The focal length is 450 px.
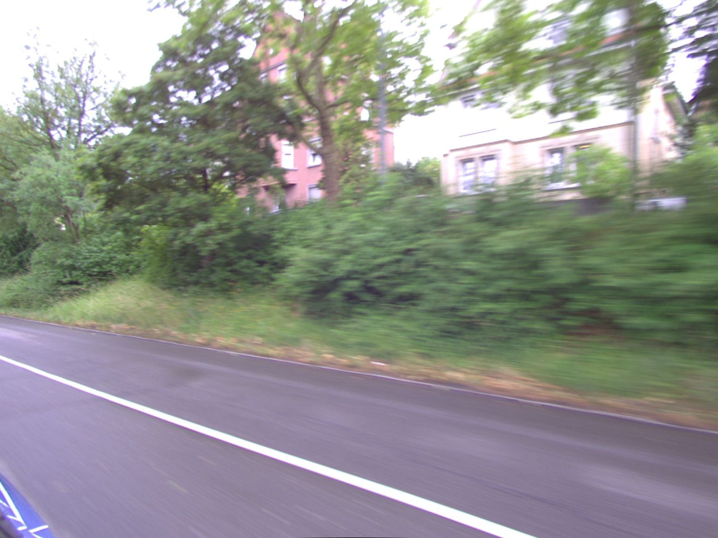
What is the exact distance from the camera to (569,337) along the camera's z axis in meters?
6.37

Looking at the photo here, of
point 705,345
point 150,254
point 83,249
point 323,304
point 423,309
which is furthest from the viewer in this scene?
point 83,249

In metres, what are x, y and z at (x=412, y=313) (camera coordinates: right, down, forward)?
(0.91, 0.74, 7.60)

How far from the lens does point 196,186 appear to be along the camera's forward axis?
45.5 feet

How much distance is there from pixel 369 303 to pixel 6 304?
20.9m

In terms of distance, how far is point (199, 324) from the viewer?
11.6 metres

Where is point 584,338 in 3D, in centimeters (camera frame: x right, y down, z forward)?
(323, 97, 644)

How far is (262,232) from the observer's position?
12203 millimetres

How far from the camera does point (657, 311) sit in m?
5.65

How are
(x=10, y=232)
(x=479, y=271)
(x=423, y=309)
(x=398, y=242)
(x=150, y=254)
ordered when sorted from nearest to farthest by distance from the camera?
1. (x=479, y=271)
2. (x=423, y=309)
3. (x=398, y=242)
4. (x=150, y=254)
5. (x=10, y=232)

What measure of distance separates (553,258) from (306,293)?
506 cm

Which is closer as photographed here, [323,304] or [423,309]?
[423,309]

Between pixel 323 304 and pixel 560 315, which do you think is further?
pixel 323 304

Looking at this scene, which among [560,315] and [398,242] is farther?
[398,242]

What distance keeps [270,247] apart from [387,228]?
20.5 ft

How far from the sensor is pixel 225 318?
455 inches

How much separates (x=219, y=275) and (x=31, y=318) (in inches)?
446

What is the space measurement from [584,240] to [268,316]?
6.96 m

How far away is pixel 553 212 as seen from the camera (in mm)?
7814

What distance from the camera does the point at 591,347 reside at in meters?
6.23

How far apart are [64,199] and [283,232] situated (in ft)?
40.0

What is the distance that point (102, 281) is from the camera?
18.7m

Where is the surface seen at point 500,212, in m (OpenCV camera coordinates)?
(2.61, -1.01, 8.25)
